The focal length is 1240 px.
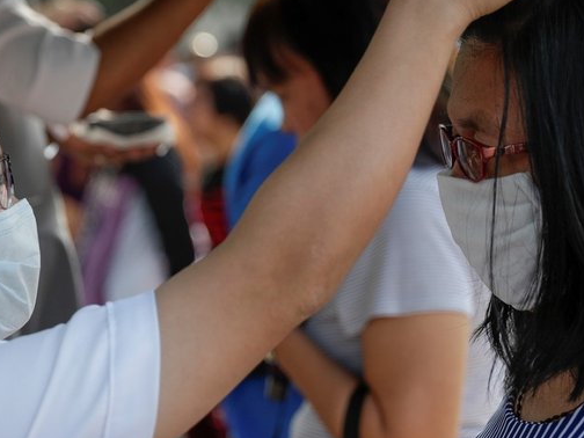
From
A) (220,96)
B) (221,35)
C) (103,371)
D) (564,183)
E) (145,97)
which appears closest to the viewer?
(103,371)

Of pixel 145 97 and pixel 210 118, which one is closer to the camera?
pixel 145 97

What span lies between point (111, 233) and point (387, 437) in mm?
2716

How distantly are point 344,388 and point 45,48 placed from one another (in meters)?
0.97

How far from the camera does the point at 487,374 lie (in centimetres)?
253

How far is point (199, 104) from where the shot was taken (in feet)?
23.0

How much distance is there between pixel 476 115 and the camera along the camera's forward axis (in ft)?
4.98

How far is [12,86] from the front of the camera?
8.75 ft

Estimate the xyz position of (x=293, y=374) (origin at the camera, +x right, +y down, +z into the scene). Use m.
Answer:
(0.00, 0.32, 2.50)

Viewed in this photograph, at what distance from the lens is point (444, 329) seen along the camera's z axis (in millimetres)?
2315

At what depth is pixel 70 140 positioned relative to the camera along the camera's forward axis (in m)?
3.55

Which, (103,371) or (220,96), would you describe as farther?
(220,96)

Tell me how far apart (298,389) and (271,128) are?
103cm

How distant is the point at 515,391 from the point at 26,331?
1535 millimetres

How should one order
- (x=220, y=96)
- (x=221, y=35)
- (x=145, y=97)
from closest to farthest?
1. (x=145, y=97)
2. (x=220, y=96)
3. (x=221, y=35)

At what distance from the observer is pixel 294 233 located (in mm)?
1213

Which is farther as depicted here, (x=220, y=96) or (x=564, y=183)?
(x=220, y=96)

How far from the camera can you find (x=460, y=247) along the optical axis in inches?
63.5

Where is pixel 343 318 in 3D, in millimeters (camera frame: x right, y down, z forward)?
(100, 193, 2413)

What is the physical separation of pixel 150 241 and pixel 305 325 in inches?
91.1

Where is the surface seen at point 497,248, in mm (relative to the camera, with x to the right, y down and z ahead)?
(248, 36, 1505)

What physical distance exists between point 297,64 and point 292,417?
0.83m

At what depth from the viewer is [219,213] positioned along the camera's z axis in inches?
138
